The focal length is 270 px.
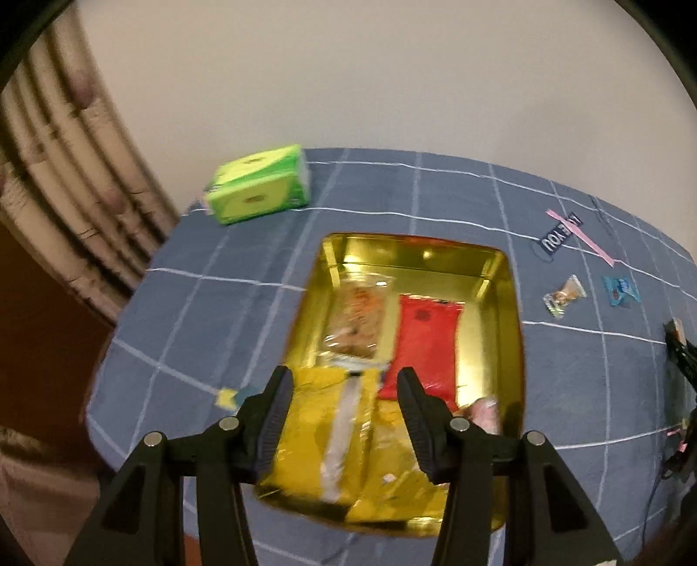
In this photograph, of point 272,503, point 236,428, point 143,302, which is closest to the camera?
point 236,428

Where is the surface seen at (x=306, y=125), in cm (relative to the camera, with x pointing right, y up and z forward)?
(-6.8, 31.6, 40.8)

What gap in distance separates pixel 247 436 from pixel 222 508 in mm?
28

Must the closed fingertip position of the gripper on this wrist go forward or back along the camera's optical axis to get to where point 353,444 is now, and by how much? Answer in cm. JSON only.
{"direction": "forward", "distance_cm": 2.6}

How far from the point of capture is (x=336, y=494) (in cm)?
14.4

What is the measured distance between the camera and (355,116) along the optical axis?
374mm

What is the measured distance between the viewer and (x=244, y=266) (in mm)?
307

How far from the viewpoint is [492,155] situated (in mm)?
354

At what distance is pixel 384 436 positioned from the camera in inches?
6.31

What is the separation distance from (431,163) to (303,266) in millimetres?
274

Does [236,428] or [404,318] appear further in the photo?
[404,318]

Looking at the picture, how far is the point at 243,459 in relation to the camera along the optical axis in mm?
60

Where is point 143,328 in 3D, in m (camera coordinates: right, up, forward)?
(-0.265, -0.038, 0.281)

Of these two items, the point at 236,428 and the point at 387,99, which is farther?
the point at 387,99

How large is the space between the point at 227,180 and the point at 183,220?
0.15 metres

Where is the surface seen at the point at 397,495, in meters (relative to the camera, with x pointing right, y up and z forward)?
(0.034, -0.126, 0.136)

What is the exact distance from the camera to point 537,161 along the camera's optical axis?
32.6 centimetres

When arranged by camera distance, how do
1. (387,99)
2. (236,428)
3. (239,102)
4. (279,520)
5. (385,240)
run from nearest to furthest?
(236,428), (279,520), (385,240), (387,99), (239,102)

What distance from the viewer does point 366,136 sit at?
40.2 cm

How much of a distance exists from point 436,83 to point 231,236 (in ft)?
1.26

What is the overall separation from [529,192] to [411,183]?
0.20 meters

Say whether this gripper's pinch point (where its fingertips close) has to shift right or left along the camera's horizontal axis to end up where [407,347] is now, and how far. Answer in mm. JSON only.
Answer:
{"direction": "right", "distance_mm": 50}

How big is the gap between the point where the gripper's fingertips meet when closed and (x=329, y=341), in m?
0.09

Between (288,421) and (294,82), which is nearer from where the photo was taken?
(288,421)

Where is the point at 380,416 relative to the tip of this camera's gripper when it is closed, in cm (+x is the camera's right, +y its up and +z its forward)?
(2.6, -4.7, 4.3)

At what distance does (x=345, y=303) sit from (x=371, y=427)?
0.356 feet

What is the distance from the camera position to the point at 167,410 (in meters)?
0.22
